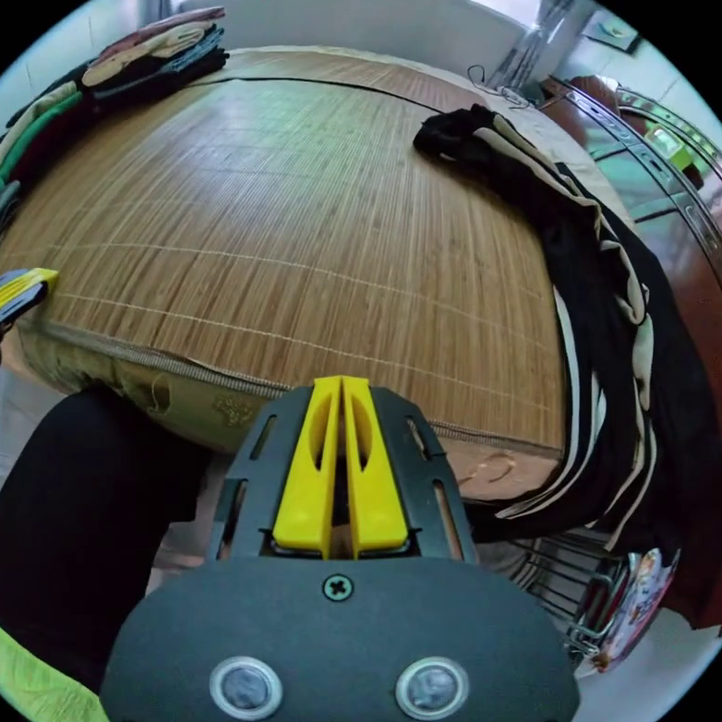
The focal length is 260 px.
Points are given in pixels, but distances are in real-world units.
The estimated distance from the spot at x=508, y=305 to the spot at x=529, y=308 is 1.5 inches.
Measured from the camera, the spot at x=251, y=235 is 9.1 inches away.
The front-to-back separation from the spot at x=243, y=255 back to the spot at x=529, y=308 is 2.4 inches.
